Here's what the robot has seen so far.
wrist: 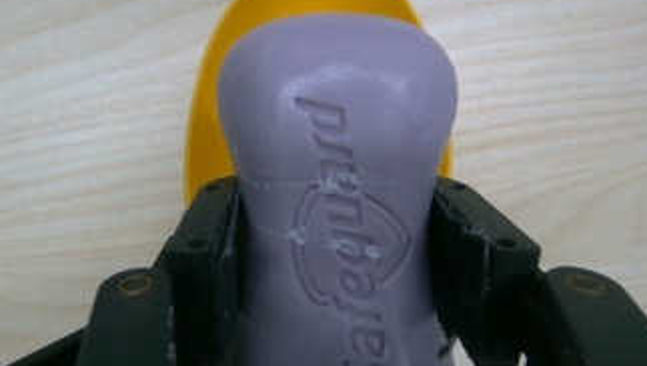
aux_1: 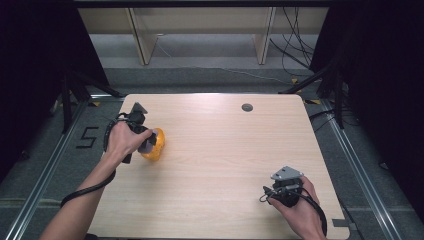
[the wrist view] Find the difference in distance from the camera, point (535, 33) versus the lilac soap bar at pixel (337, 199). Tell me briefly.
Something like 0.114 m.
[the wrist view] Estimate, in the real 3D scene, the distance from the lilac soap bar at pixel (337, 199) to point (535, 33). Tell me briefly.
Straight line: 0.161 m.
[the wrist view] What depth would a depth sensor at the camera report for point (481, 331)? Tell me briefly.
Looks like 0.077 m.
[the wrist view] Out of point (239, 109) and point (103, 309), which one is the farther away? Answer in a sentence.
Point (239, 109) is the more distant one.
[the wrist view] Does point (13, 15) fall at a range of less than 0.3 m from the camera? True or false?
True.
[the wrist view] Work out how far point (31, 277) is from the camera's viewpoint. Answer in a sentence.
It's 0.160 m away.
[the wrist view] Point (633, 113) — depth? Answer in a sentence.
I'd say 0.203 m.
